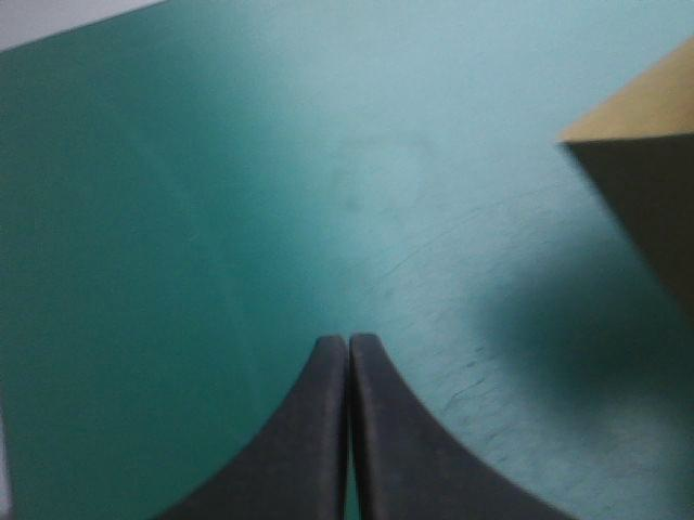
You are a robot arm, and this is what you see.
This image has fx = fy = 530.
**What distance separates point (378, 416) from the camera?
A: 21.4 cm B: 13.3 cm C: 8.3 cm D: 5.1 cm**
C: 8.3 cm

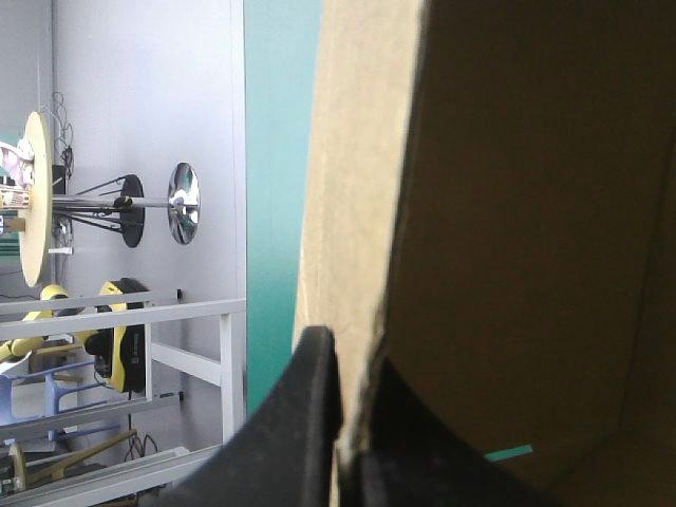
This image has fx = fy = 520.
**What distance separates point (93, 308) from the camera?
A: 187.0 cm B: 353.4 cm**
B: 353.4 cm

